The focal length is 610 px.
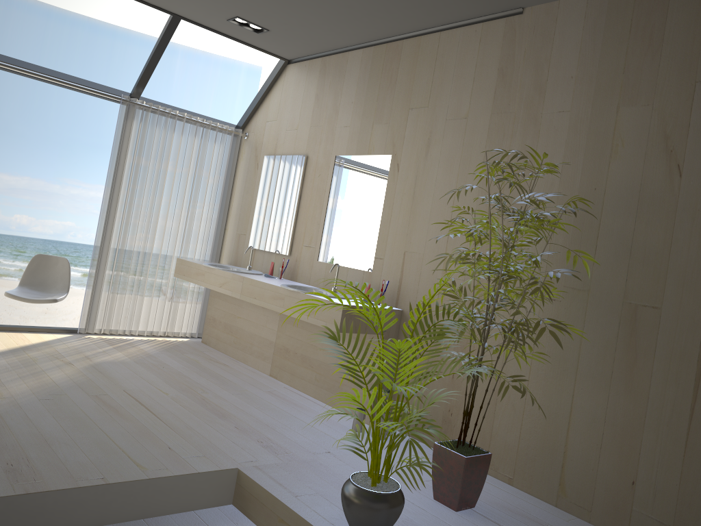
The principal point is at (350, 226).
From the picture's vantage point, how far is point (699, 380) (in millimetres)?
2687

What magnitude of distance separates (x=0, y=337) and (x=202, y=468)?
2.71 meters

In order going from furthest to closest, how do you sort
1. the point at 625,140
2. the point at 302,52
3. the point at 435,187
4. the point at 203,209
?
1. the point at 203,209
2. the point at 302,52
3. the point at 435,187
4. the point at 625,140

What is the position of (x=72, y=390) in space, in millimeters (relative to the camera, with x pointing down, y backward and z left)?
(986, -3657, 1675)

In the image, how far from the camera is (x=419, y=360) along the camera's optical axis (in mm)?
2376

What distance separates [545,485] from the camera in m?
3.15

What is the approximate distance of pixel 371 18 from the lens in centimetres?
430

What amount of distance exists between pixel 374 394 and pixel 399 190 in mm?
2195

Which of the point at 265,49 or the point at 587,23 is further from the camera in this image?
the point at 265,49

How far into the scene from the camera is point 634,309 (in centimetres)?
295

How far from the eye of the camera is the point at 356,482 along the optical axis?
7.89 ft

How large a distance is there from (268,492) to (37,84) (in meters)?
13.9

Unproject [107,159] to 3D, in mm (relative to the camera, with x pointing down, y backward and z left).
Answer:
(-1641, -14767, 5914)

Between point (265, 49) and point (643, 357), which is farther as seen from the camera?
point (265, 49)

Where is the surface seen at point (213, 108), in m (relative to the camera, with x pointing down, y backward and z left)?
(-3.07, -15.75, 3.55)

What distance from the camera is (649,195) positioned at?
2.97 m

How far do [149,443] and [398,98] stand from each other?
2817 mm

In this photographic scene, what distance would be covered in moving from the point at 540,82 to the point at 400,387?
2174 mm

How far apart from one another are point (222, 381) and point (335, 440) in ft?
4.09

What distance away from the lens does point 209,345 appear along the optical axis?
5.68m

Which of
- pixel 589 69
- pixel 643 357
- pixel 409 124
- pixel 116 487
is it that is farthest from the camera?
pixel 409 124

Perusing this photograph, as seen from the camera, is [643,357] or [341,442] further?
[341,442]

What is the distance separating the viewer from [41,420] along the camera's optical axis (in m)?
3.06
